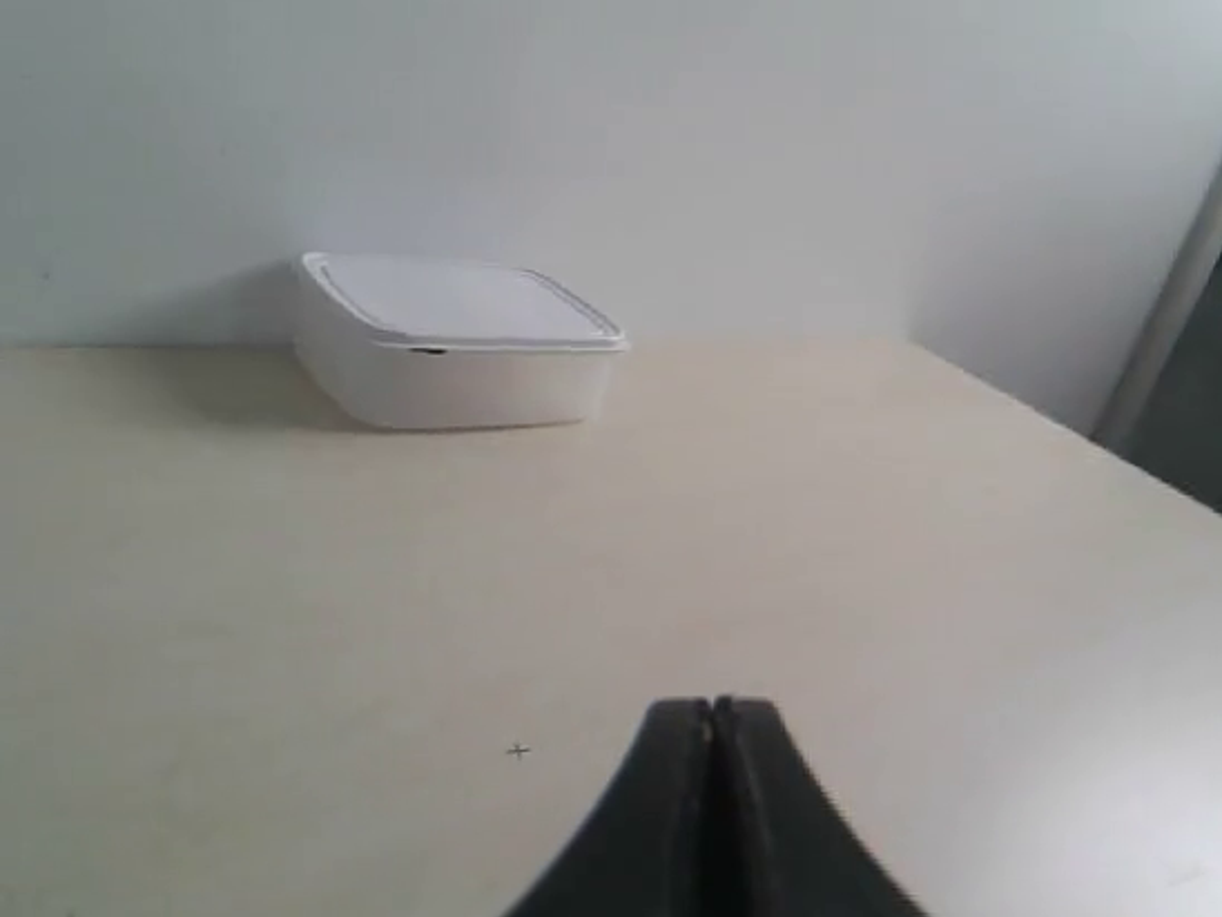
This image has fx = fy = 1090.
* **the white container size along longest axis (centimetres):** 19.9
